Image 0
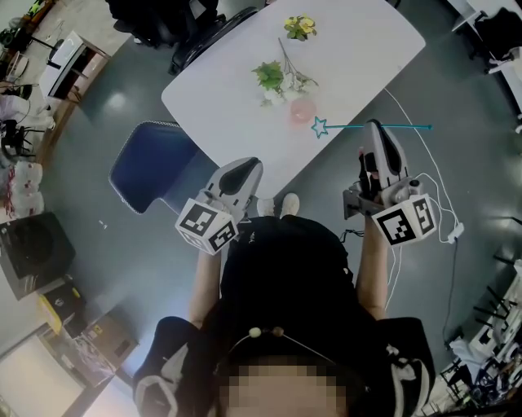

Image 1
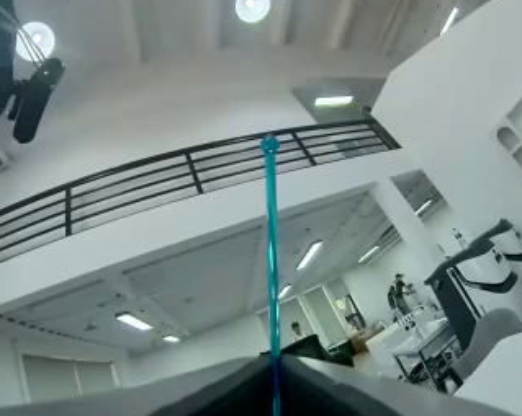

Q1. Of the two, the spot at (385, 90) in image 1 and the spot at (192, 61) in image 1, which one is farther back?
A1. The spot at (192, 61) in image 1.

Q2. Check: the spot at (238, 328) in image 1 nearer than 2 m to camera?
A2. No.

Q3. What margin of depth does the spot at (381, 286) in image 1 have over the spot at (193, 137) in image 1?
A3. 2.67 m.

